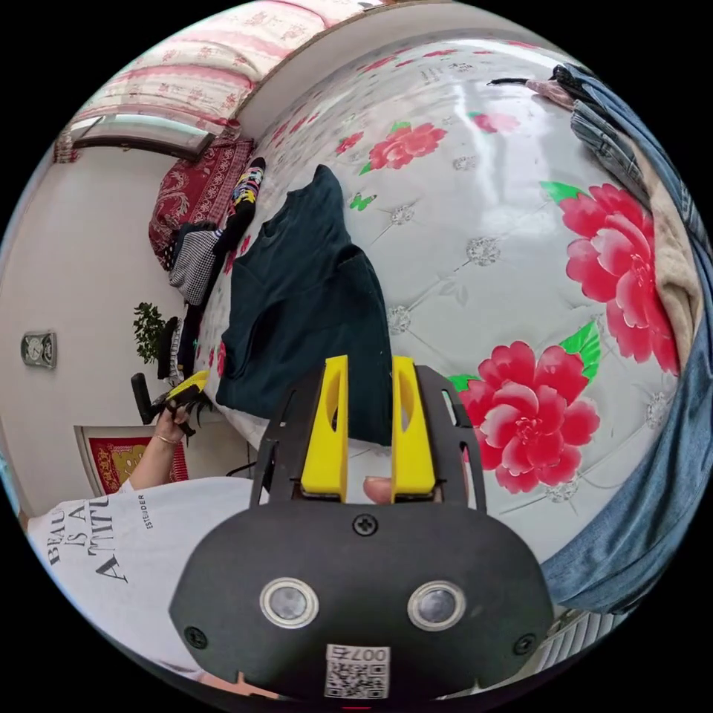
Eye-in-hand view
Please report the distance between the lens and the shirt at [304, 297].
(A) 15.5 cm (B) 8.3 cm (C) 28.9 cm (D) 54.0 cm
C
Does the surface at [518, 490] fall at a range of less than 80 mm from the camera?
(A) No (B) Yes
A
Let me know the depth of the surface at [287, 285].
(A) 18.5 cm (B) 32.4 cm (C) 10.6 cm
B
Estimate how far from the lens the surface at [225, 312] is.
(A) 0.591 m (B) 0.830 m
A
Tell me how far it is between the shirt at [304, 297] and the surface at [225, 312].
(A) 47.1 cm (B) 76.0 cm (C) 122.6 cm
A
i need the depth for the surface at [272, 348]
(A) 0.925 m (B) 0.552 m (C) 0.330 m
C
